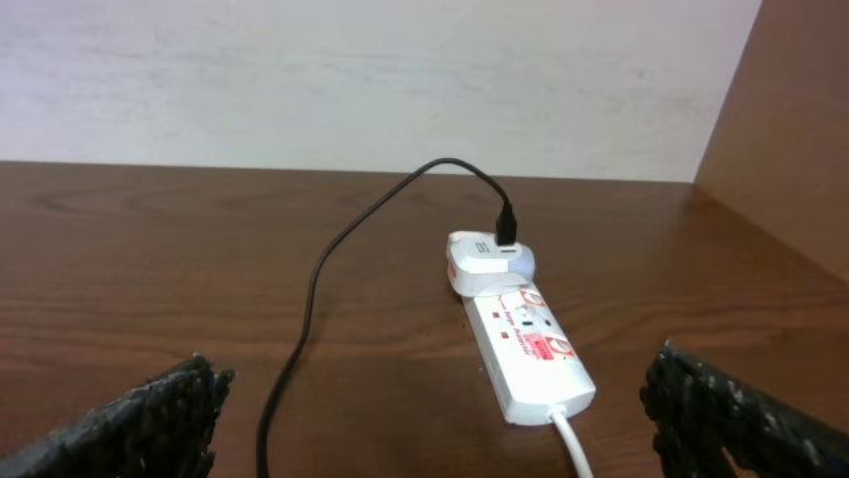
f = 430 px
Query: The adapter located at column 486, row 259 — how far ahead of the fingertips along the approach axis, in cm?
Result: Approximately 23.5 centimeters.
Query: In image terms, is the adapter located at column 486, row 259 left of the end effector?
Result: No.
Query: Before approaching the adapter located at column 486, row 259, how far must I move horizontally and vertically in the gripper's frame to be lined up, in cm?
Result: Right by 5.1 centimeters and down by 8.8 centimeters.
